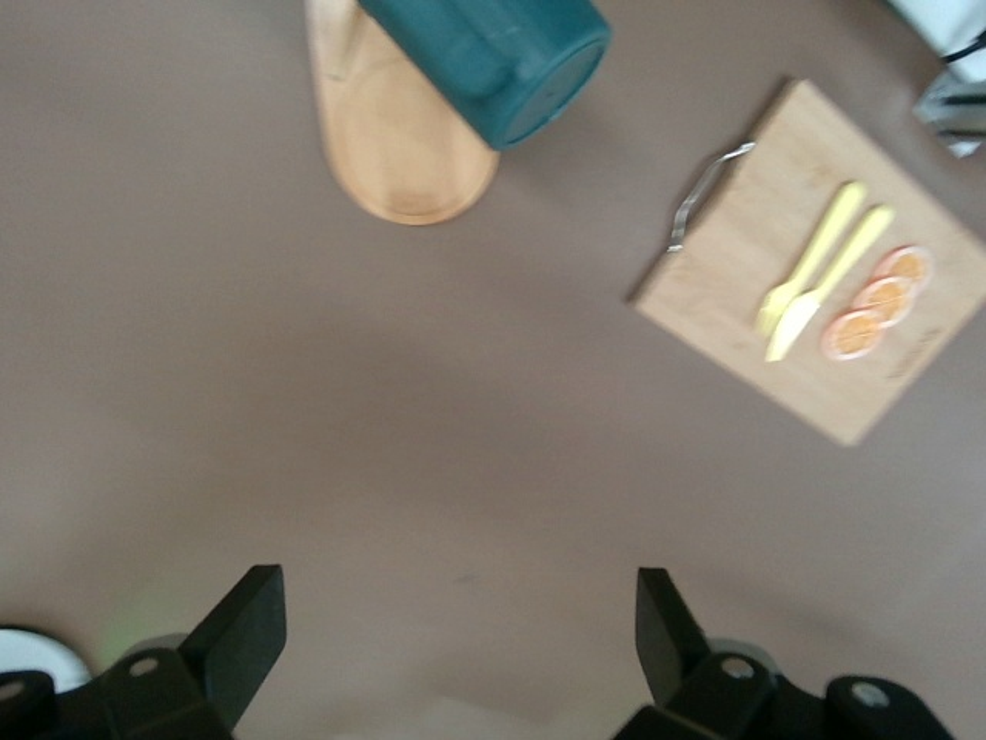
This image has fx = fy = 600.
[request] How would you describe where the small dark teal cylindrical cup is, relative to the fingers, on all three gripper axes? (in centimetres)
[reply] The three-part move needed to put the fingertips on the small dark teal cylindrical cup is 1.0 centimetres to the right, 20.9 centimetres up and 15.7 centimetres forward.
